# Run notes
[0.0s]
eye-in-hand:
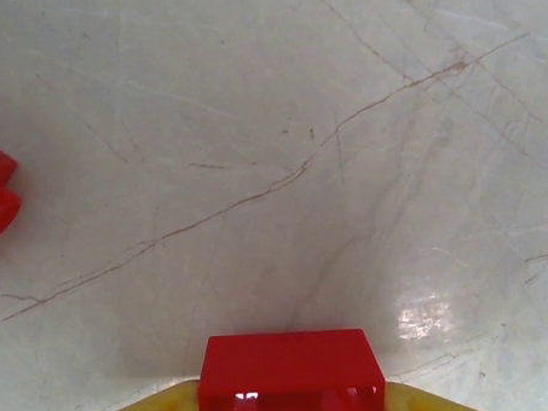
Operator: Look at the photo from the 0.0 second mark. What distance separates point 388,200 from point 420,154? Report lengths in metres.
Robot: 0.011 metres.
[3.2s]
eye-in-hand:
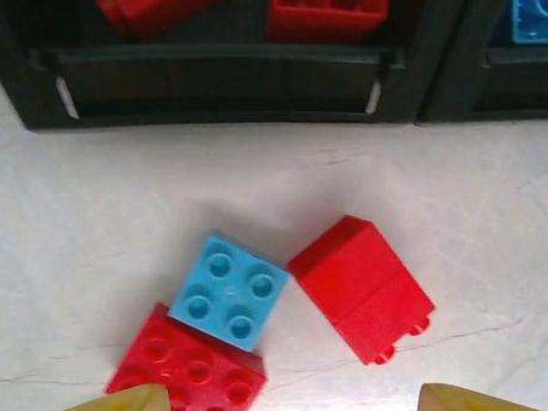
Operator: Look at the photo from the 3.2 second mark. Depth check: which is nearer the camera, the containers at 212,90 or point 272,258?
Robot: The containers at 212,90.
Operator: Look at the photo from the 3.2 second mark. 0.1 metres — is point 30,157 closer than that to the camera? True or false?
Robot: False.
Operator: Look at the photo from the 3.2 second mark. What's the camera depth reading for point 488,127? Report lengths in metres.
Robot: 0.189 metres.
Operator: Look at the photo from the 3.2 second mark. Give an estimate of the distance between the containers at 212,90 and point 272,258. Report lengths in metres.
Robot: 0.070 metres.
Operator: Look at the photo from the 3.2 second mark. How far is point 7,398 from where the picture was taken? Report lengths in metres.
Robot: 0.176 metres.
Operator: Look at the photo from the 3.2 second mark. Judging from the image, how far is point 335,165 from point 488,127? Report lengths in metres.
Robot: 0.064 metres.
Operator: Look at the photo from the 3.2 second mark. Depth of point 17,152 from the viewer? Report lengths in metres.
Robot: 0.172 metres.
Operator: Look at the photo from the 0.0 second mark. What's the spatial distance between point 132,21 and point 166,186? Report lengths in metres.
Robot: 0.030 metres.
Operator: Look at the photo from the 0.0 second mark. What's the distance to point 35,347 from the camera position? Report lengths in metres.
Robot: 0.100 metres.
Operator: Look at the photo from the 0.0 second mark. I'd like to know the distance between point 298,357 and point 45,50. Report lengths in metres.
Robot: 0.073 metres.
